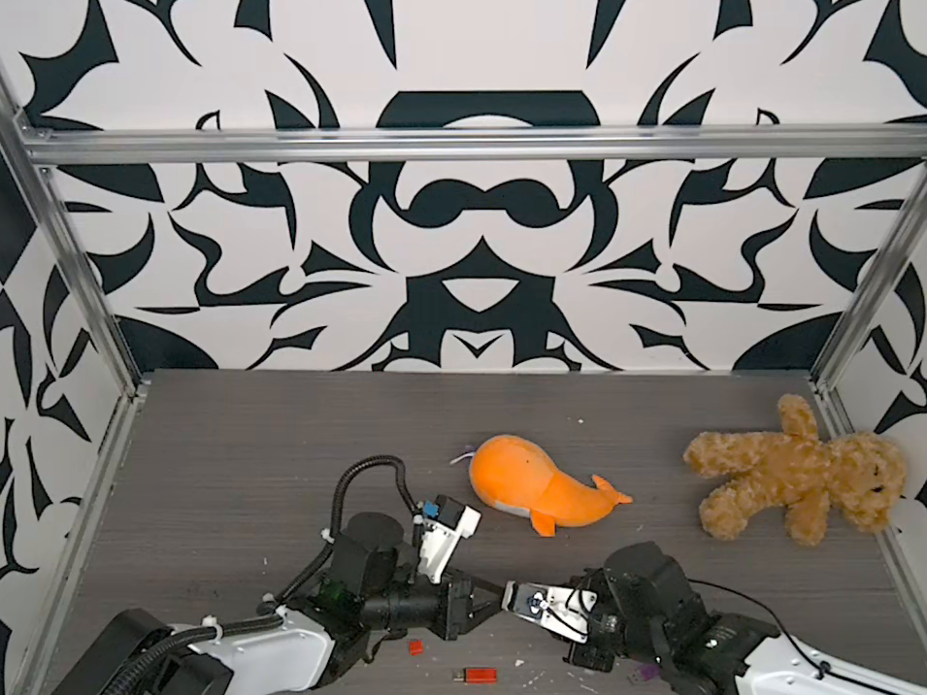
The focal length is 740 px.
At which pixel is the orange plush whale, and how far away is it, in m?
(513, 472), 1.021 m
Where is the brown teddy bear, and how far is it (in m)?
(811, 476), 1.017 m
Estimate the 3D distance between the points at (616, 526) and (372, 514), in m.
0.441
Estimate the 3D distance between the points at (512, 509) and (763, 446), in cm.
36.3
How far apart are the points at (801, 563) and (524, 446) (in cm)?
41.5
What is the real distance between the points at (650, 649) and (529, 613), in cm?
12.0
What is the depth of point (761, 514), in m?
1.028
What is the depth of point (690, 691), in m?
0.626
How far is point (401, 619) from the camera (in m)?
0.759
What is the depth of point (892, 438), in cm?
109.6
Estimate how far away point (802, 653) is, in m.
0.578
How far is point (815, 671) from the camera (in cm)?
55.9
